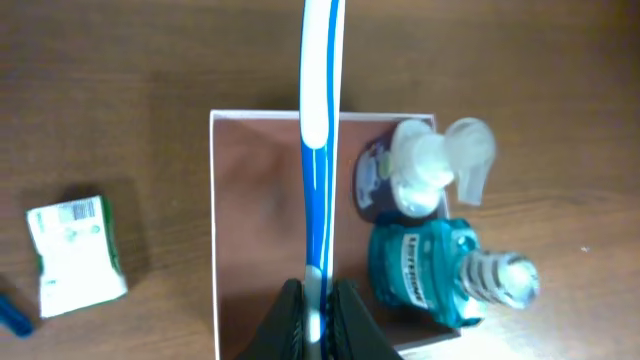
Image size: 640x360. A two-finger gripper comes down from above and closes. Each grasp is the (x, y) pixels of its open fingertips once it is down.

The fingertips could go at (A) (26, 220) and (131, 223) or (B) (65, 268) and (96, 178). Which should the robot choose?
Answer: A

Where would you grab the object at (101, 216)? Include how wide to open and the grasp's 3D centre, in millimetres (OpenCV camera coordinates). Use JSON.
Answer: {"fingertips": [[37, 265], [131, 241]], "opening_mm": 71, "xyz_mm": [-202, 62, 276]}

